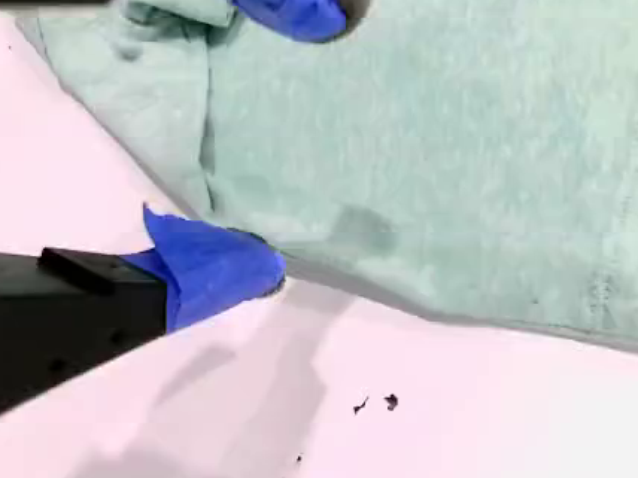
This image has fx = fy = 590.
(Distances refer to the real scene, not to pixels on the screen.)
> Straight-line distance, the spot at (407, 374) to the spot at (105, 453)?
Roughly 7.8 cm.
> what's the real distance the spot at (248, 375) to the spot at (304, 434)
Roughly 2.1 cm.
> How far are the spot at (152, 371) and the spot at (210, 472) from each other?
Roughly 3.2 cm.
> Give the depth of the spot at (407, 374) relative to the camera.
Roughly 12.5 cm.
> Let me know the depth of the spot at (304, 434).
Roughly 12.7 cm.
